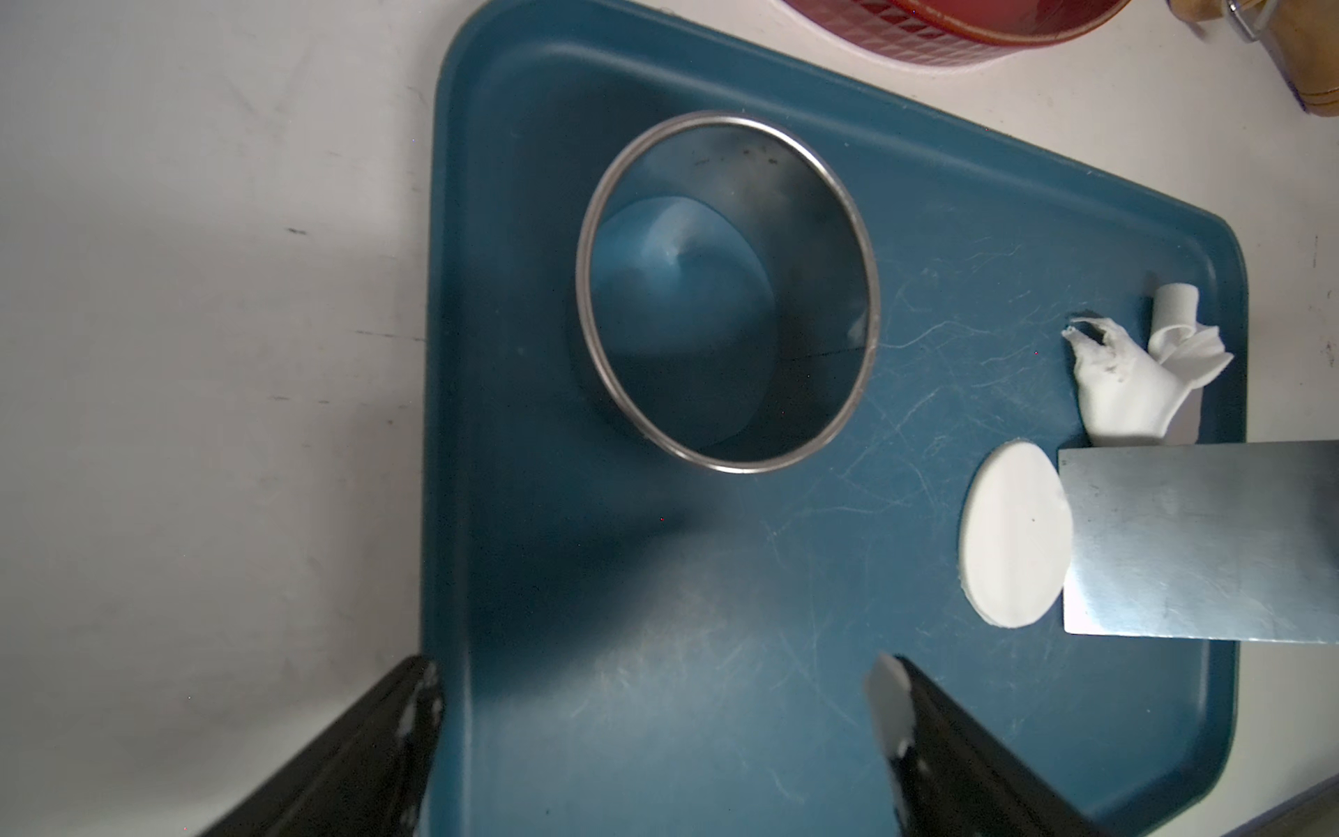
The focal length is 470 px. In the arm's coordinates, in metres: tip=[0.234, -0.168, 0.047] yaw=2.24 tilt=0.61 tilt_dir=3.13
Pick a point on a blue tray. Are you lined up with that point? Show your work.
Blue tray: at (662, 612)
Spot straight below the gripper: (611, 608)
Error right in the picture ≈ 0.015 m
Error up in the picture ≈ -0.003 m
Picture right, in the arm's axes = (cos(yaw), sin(yaw)) = (cos(2.24), sin(2.24)) = (-0.620, 0.784)
Picture up, in the arm's axes = (-sin(yaw), cos(yaw)) = (-0.784, -0.620)
Move = error right · picture right + error up · picture up = 0.015 · (-0.620, 0.784) + (-0.003) · (-0.784, -0.620) = (-0.007, 0.014) m
Target = tip + move = (0.234, -0.168) + (-0.007, 0.014) = (0.227, -0.154) m
Length of the move = √((-0.007)² + 0.014²) = 0.016 m
Lined up (within 0.02 m)? 0.016 < 0.02, so yes
